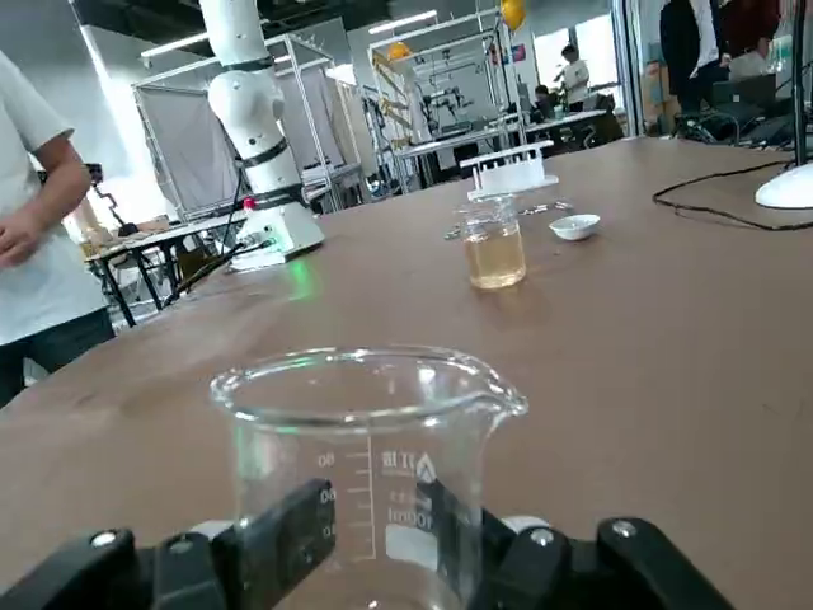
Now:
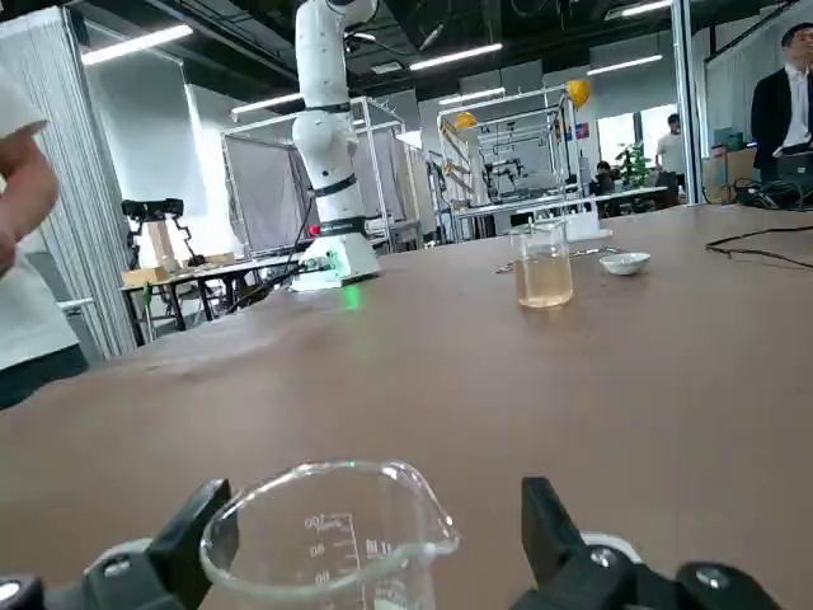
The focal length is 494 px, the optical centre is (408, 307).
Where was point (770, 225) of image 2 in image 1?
[713, 169]
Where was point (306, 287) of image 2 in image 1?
[248, 266]
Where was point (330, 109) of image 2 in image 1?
[249, 67]
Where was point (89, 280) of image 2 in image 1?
hidden
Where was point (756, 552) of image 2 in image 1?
out of view
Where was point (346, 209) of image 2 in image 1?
[279, 178]
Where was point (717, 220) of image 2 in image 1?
[659, 160]
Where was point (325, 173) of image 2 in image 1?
[252, 141]
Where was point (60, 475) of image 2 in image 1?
out of view
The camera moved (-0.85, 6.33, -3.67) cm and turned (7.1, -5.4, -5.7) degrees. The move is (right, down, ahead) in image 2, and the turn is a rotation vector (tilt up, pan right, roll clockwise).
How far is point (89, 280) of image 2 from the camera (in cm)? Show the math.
Same point in image 1: hidden, so can't triangulate
Depth ≈ 341.2 cm
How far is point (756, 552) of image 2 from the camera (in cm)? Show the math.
Same point in image 1: out of view, so can't triangulate
Depth ≈ 18.2 cm
